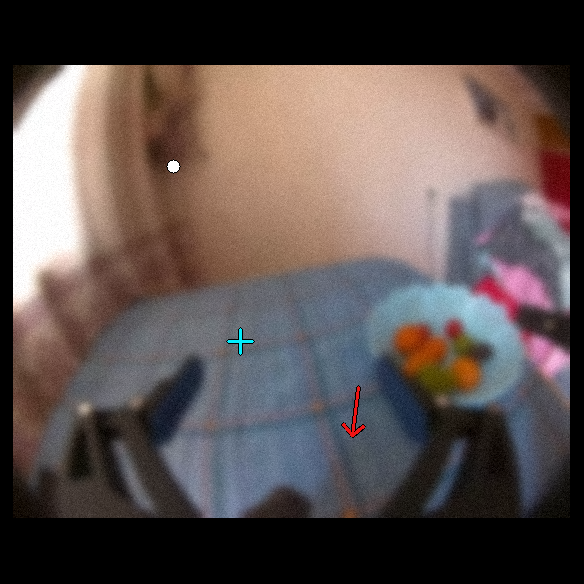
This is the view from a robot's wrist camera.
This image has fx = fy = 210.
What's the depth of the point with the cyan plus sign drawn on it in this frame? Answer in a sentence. The estimated depth of the point with the cyan plus sign drawn on it from the camera is 335 millimetres.
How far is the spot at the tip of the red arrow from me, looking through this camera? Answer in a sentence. The range from the camera to the spot at the tip of the red arrow is 174 millimetres.
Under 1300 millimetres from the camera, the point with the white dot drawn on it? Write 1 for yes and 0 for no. 1
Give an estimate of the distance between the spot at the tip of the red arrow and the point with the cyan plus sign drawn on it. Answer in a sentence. The Euclidean distance from the spot at the tip of the red arrow to the point with the cyan plus sign drawn on it measures 224 millimetres.
